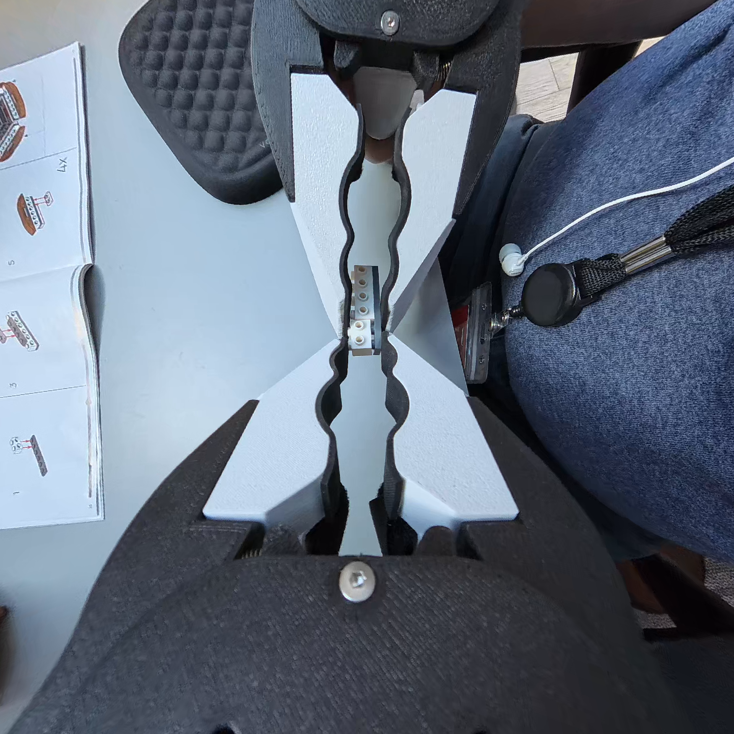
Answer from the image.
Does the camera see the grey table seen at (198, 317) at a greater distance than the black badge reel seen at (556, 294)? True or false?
True
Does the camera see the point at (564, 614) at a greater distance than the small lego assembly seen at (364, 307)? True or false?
False
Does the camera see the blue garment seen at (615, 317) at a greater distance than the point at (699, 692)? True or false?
False
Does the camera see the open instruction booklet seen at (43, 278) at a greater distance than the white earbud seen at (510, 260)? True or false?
True
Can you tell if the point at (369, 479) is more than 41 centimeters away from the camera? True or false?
False
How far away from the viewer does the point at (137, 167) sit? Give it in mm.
Approximately 243 millimeters.
